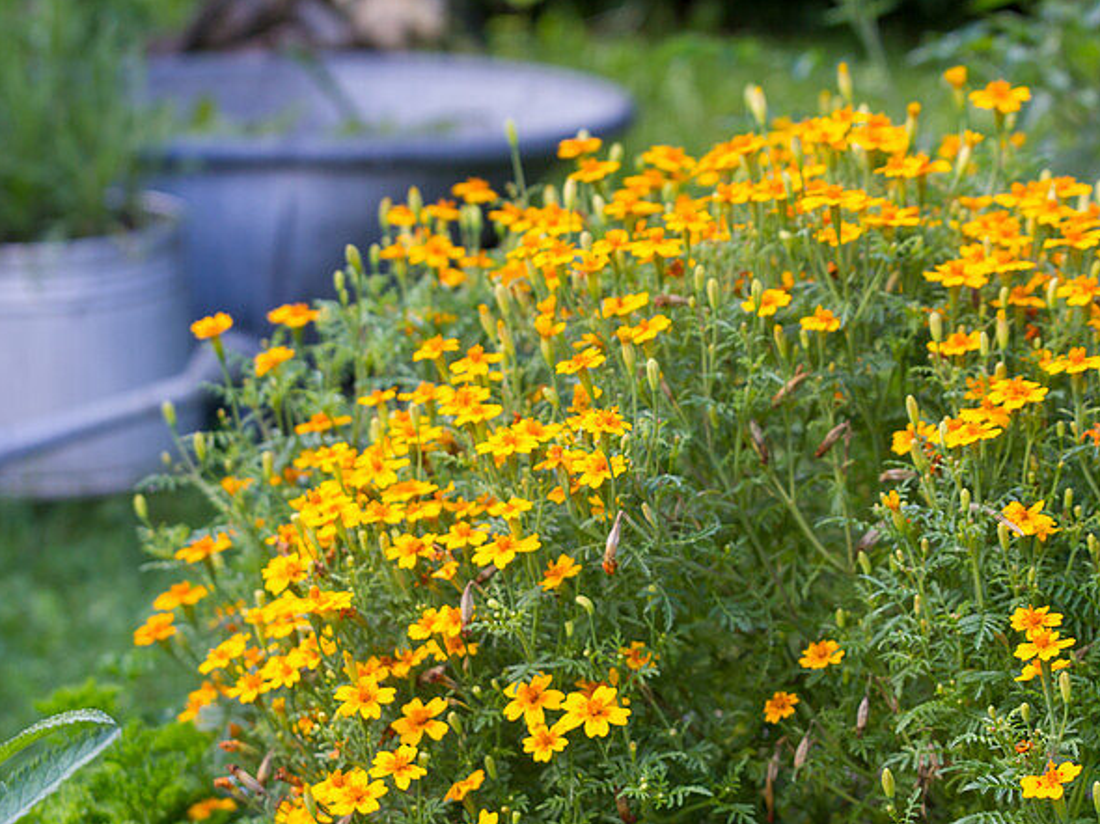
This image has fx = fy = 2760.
How far from the camera would you say the galvanized metal tub near 343,155 is?
1) 3.56 m
2) 6.58 m
Answer:
1
what's the real distance the galvanized metal tub near 343,155 to point 547,537
1) 1.56 m
2) 0.52 m
3) 0.30 m
4) 0.90 m
Answer:
1
From the camera, how far is point 547,537?
1) 5.75 m
2) 3.47 m
3) 2.10 m
4) 1.27 m
Answer:
3
From this vantage point, how far off is point 707,550?
1) 1.49 m
2) 2.11 m
Answer:
2
What's the z-distance of point 892,323 from the camera?
1) 4.71 m
2) 2.21 m
3) 6.87 m
4) 3.22 m
Answer:
2
